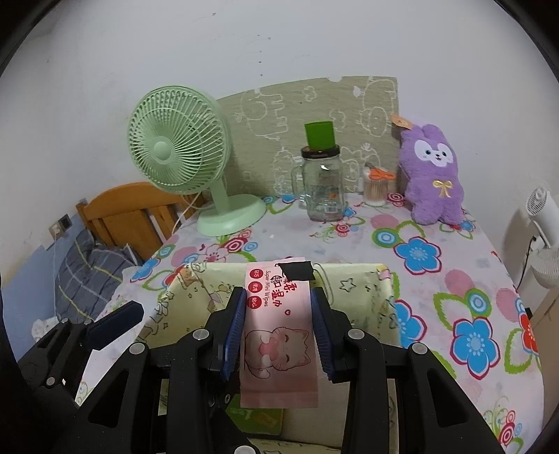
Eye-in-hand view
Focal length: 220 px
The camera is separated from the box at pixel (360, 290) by 18 centimetres.
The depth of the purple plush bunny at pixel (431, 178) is 32 centimetres.
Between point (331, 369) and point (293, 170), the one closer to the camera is point (331, 369).
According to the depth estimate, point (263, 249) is 38 centimetres from the camera.
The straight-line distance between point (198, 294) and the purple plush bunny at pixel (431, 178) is 42 centimetres.
